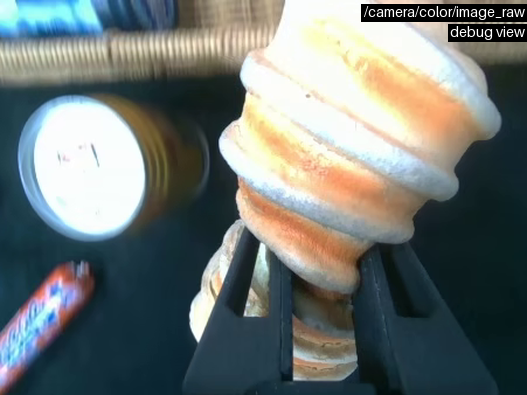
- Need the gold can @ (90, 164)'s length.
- 101 mm
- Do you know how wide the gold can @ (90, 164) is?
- 64 mm
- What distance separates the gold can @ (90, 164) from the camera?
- 167 mm
